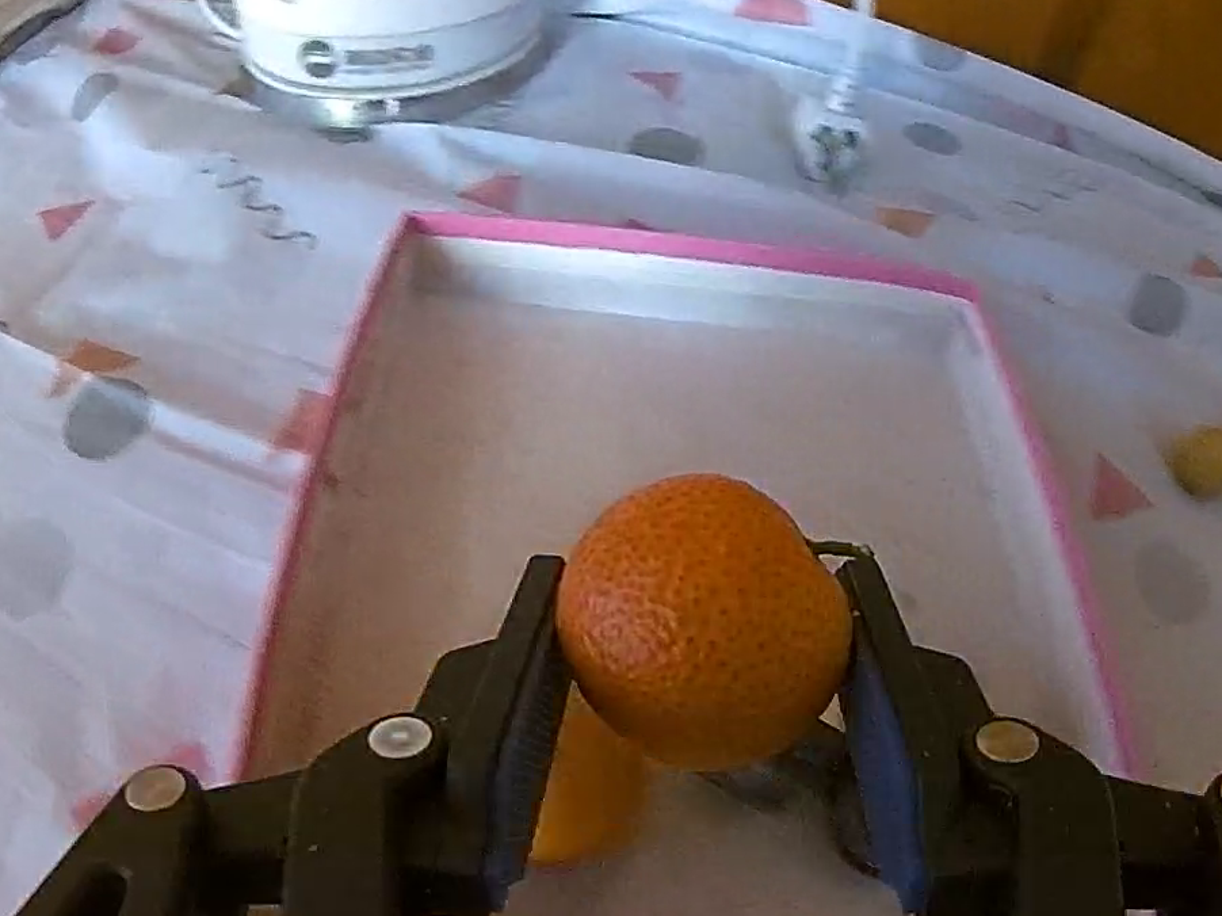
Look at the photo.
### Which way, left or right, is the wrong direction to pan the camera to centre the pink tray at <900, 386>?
left

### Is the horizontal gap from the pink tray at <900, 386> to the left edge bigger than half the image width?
yes

